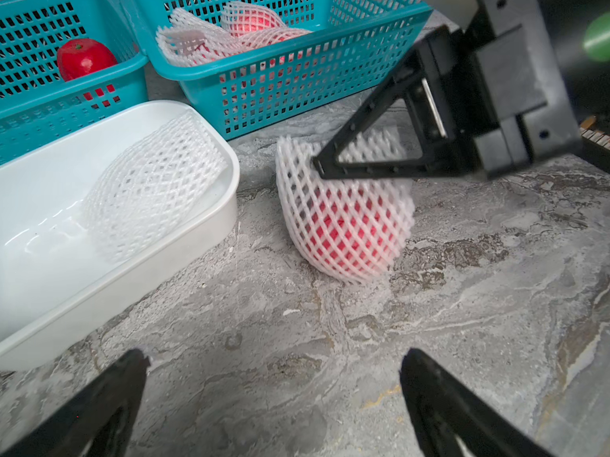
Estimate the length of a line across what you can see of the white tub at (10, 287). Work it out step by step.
True span ≈ 16.4 cm
Opposite edges: (18, 158), (98, 326)
Span in the image = √((98 − 18)² + (326 − 158)²) = 186 px
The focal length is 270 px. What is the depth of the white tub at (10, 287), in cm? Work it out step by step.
Distance from the camera = focal length × true span / span in the image = 270 × 16.4 / 186 = 23.8 cm
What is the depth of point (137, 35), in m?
0.26
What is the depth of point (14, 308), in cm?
23.1
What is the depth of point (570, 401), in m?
0.18
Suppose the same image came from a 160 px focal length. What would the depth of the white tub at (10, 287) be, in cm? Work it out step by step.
Distance from the camera = focal length × true span / span in the image = 160 × 16.4 / 186 = 14.1 cm
